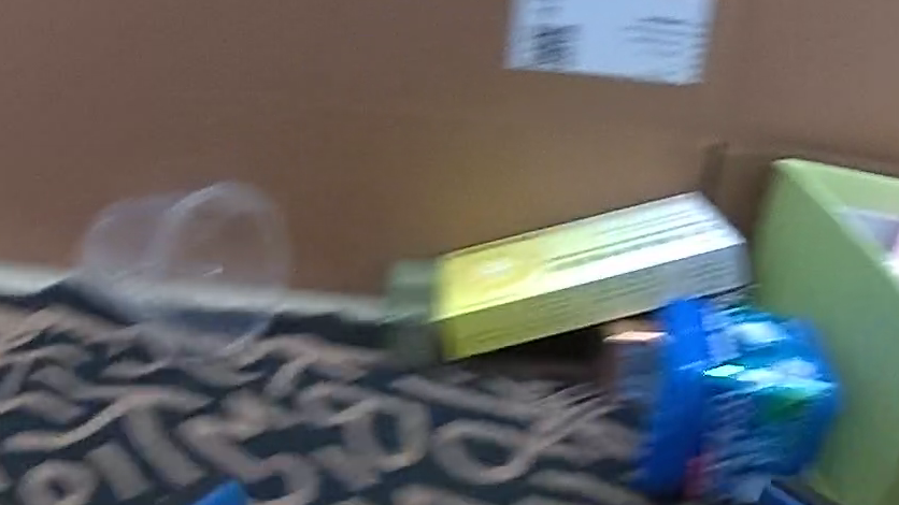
1. When the blue packet at pixel <732, 395> is dragged toward the photo's centre, which side of it trails, right or left?
A: left
B: right
B
2. To lose sight of the blue packet at pixel <732, 395> as quickly as possible by panning, which way should the camera go, right or left?
A: left
B: right
A
